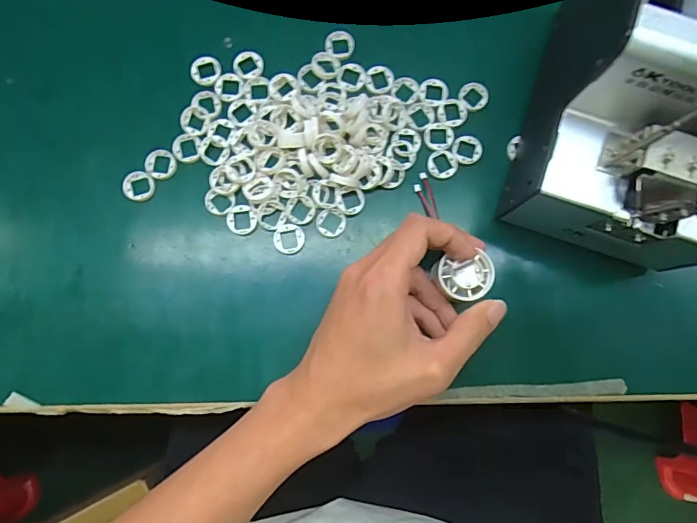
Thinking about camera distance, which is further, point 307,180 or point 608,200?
point 307,180

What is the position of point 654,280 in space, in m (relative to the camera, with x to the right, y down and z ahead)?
(0.245, 0.015, 0.389)

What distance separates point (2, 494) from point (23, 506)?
0.183 feet

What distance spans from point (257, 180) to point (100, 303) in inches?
5.69

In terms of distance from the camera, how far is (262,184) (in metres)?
0.358

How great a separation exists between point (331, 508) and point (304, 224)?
245 mm

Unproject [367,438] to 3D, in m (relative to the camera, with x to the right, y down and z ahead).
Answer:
(0.022, 0.201, 0.551)

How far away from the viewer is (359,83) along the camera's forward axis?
37.5cm

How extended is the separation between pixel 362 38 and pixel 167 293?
0.248 meters

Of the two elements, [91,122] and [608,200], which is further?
[91,122]

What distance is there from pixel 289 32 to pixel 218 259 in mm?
187

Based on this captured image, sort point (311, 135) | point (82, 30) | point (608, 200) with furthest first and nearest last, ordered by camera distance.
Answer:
point (82, 30), point (311, 135), point (608, 200)

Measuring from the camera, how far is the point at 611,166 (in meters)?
0.288

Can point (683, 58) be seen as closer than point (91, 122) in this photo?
Yes

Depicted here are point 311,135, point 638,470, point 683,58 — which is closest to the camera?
point 683,58

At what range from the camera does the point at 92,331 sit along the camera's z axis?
349mm

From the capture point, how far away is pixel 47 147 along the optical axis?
370mm

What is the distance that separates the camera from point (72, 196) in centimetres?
36.6

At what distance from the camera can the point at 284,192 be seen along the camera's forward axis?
359mm

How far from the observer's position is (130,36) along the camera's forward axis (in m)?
0.391

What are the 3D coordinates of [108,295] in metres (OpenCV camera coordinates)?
(-0.174, 0.025, 0.353)

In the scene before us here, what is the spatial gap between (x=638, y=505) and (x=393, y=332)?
41.26 inches

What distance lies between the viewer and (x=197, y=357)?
34.6 cm
